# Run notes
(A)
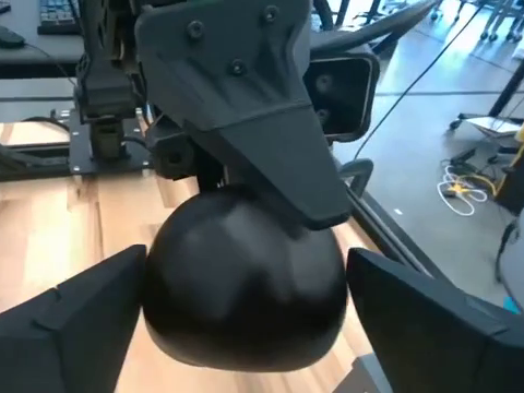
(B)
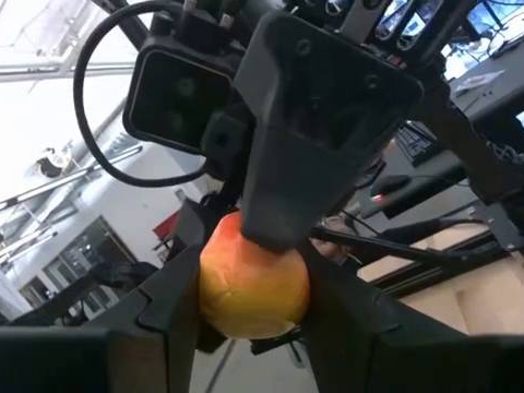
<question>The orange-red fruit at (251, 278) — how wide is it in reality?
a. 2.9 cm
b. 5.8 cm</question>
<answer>a</answer>
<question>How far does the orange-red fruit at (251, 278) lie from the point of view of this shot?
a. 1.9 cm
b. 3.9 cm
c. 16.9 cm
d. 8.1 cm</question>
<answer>d</answer>
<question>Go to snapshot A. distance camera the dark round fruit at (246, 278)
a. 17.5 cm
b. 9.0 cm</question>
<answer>b</answer>
